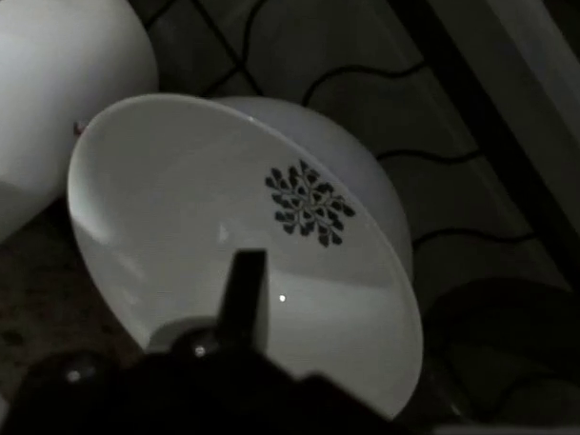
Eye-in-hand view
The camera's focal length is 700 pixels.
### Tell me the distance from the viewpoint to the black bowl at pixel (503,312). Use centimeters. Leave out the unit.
27.4

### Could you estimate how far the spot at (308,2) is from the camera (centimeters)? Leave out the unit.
24.7

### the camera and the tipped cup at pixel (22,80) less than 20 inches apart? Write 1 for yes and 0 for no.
1

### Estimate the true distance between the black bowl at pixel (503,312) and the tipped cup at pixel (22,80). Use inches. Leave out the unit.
7.8

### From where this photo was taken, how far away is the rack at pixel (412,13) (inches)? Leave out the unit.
8.1

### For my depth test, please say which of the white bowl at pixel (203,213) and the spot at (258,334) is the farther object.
white bowl at pixel (203,213)

